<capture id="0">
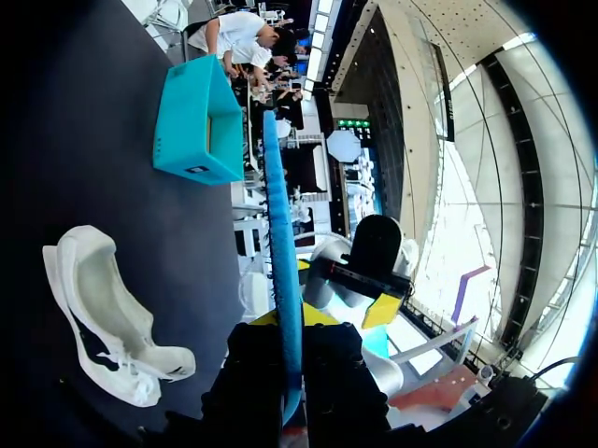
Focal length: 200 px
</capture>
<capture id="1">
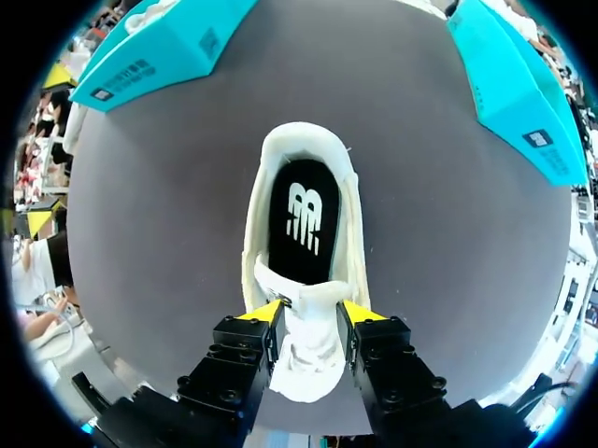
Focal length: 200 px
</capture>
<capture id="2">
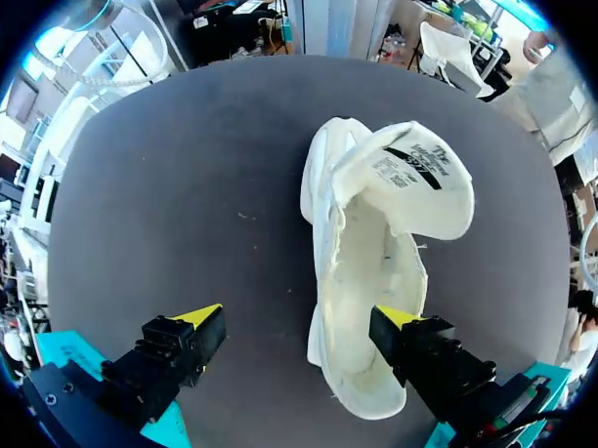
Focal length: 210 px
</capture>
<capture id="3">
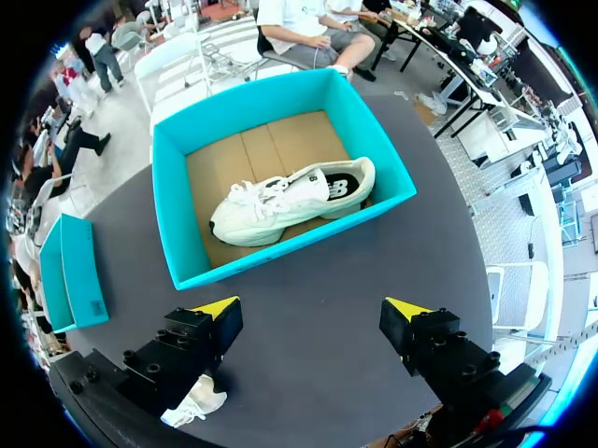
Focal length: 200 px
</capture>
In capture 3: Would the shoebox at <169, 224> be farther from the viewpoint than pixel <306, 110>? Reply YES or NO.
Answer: NO
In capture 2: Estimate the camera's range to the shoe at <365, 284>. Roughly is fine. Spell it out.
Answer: Nineteen centimetres
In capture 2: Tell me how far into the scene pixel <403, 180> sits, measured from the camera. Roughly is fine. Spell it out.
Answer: Ten centimetres
